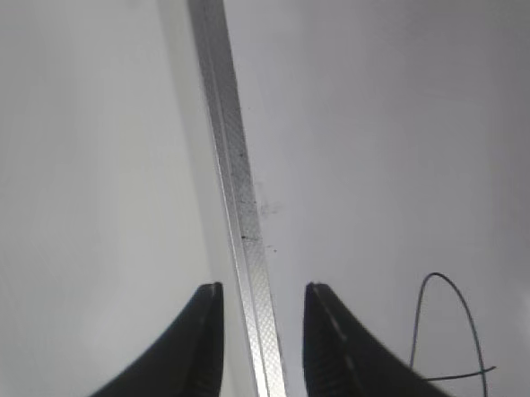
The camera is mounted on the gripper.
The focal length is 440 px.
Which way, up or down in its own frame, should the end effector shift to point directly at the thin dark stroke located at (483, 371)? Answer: Down
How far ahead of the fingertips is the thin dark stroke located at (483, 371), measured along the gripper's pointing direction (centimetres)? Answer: 14.8 cm
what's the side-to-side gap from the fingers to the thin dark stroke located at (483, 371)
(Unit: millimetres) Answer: Right 157 mm
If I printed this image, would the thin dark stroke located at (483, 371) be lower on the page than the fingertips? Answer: Yes
